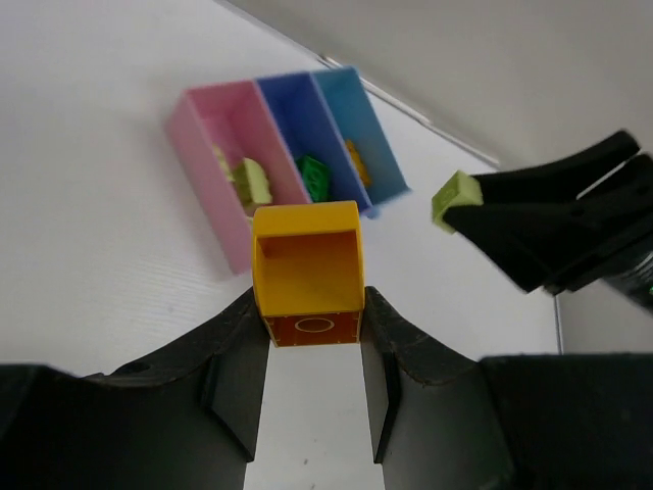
depth of the surface at x=347, y=224
In centimeters, please. Just the number. 11.7
the depth at the surface at x=407, y=120 (centimeters)? Just the number. 62.8
Would you say the surface at x=80, y=159 sits under 24 cm away from the camera? No.
Which object lies further away from the lens, the surface at x=34, y=222 or the surface at x=140, y=162? surface at x=140, y=162
Quick one: depth of the surface at x=29, y=227 (centimeters)? Just the number. 31.2
The surface at x=29, y=227 to the surface at x=80, y=159, how far (centimeters)? Just the number. 7.1
What's the depth of the surface at x=156, y=77 in this frame (centimeters)? Just the number. 40.0
